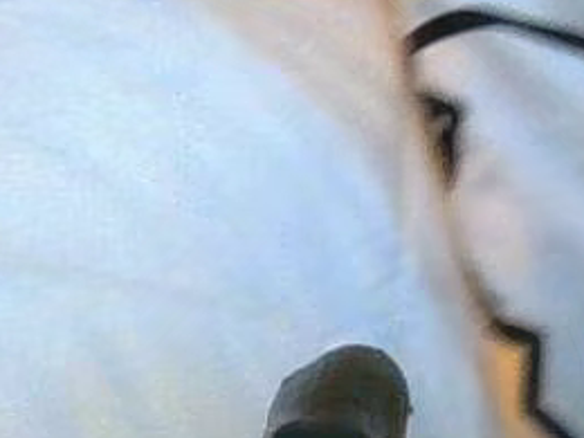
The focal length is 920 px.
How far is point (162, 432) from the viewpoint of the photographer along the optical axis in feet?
0.700

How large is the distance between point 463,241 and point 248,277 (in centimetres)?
6.0

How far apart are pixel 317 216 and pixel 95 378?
7.4 cm

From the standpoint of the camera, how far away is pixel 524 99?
0.262 meters

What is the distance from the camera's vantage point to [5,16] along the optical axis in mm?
290

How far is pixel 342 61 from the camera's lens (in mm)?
285

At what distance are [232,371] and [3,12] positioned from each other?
134mm

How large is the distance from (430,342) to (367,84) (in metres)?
0.083

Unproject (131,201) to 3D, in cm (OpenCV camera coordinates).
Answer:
(-3.9, -0.4, 24.3)

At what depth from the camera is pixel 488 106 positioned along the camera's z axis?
262 mm

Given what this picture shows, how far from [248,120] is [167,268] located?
55 millimetres

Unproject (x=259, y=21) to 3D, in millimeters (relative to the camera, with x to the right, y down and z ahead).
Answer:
(-9, -60, 295)

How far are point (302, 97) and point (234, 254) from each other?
0.058 meters

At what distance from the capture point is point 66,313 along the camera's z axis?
221 millimetres

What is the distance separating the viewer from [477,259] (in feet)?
0.815

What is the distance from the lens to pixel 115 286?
22.8cm

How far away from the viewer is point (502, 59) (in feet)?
0.870

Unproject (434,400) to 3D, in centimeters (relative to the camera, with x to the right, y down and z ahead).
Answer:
(3.6, 4.6, 23.0)
